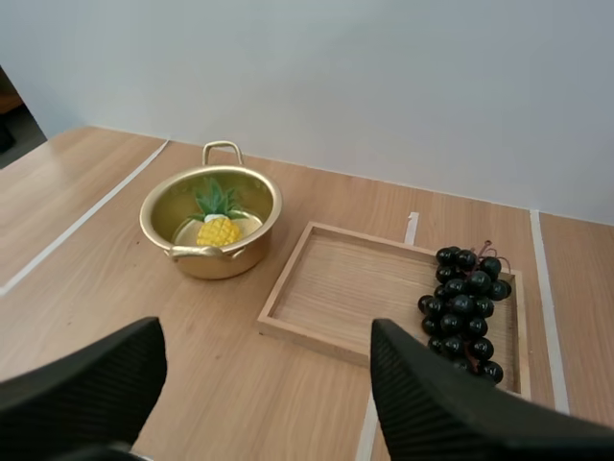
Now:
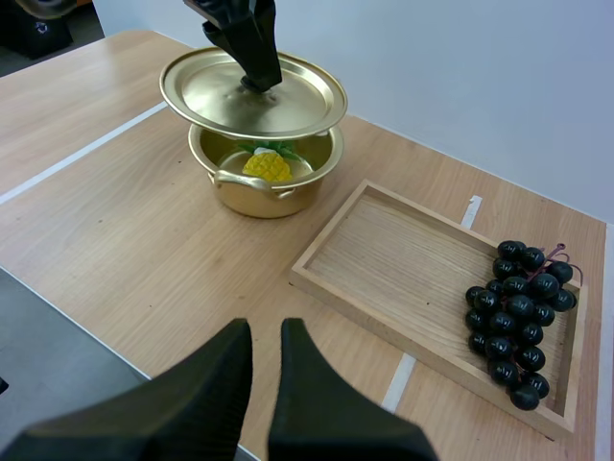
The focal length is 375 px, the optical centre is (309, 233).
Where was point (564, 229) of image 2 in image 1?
[495, 223]
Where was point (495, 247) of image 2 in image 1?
[434, 256]
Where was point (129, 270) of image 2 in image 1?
hidden
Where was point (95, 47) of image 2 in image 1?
[40, 152]
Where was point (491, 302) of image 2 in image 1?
[438, 306]
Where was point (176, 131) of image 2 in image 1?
[129, 215]
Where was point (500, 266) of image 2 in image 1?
[441, 272]
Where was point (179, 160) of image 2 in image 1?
[137, 241]
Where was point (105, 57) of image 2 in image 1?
[50, 159]
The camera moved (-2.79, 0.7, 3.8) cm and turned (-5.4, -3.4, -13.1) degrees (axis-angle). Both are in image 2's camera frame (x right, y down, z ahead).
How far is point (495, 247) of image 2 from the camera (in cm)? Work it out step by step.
Same point in image 1: (434, 256)
Lens distortion: small
Without the rotation = (434, 256) rotated by (5.4, 3.4, 13.1) degrees = (454, 252)
Parallax in x = 454 − 495 = -41 px
Pixels from centre = 454 − 309 = 145 px
Depth = (focal length × move right − pixels from centre × move ahead) / parallax = (375 × (-2.79) − 145 × 3.8) / (-41) = (-1046.25 − 551) / (-41) = -1597.25 / (-41) = 39.0 cm
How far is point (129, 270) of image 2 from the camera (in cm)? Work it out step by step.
Same point in image 1: hidden, so can't triangulate
Depth ≈ 36.2 cm
